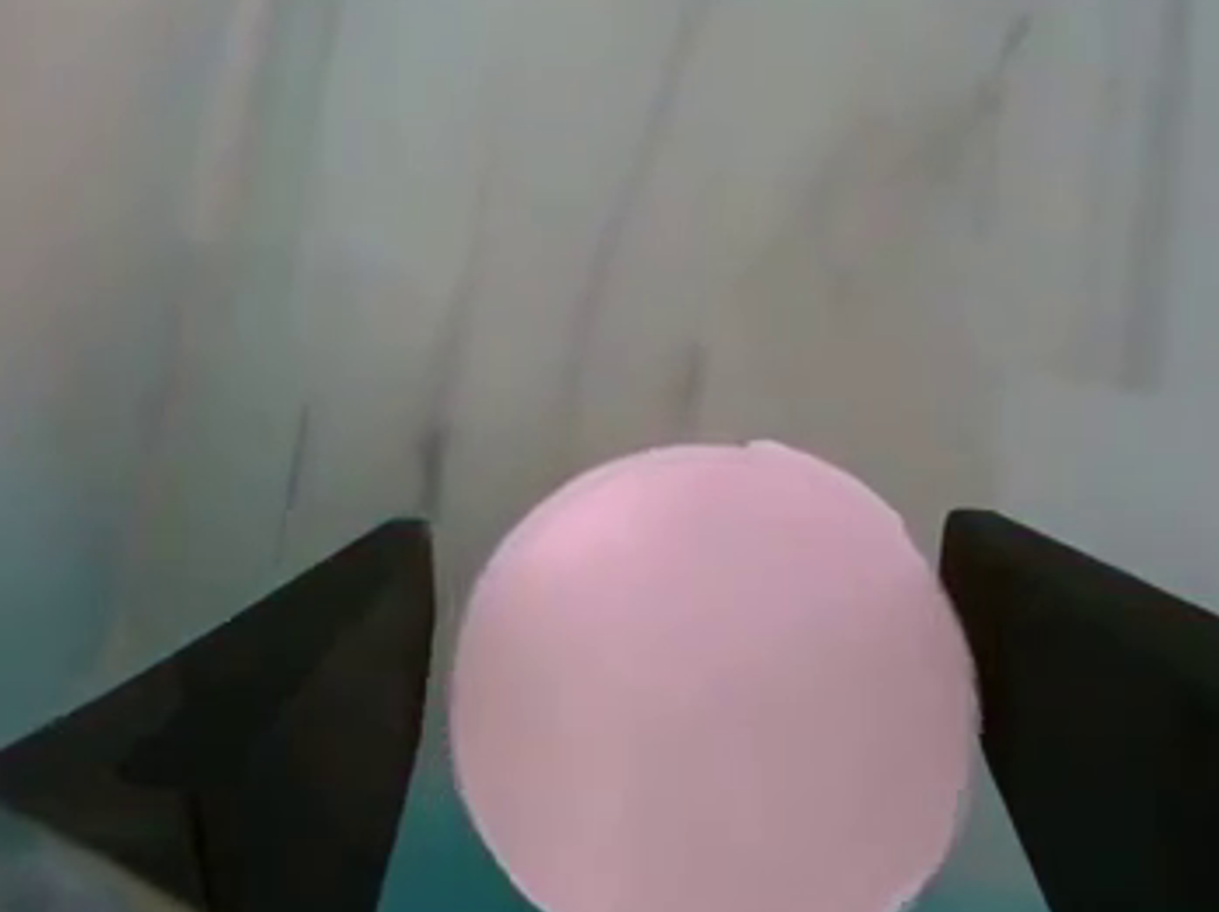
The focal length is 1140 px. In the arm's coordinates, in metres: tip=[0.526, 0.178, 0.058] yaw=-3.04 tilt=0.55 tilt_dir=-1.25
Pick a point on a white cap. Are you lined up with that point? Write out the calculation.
White cap: at (714, 707)
Going straight down, the gripper lands at: (681, 565)
Offset right in the picture ≈ 0.003 m
Offset up in the picture ≈ -0.011 m
Picture right, in the arm's axes = (cos(yaw), sin(yaw)) = (cos(-3.04), sin(-3.04)) = (-0.995, -0.101)
Picture up, in the arm's axes = (-sin(yaw), cos(yaw)) = (0.101, -0.995)
Move = offset right × picture right + offset up × picture up = 0.003 × (-0.995, -0.101) + (-0.011) × (0.101, -0.995) = (-0.004, 0.011) m
Goal = tip + move = (0.526, 0.178) + (-0.004, 0.011) = (0.522, 0.189) m
Length of the move = √((-0.004)² + 0.011²) = 0.012 m
Lined up (within 0.02 m)? 0.012 < 0.02, so yes
